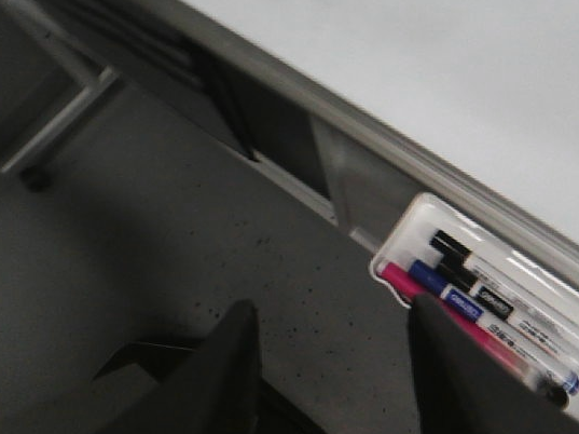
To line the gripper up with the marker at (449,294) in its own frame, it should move 92 millimeters to the right and 148 millimeters down.
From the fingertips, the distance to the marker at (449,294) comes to 310 millimeters.
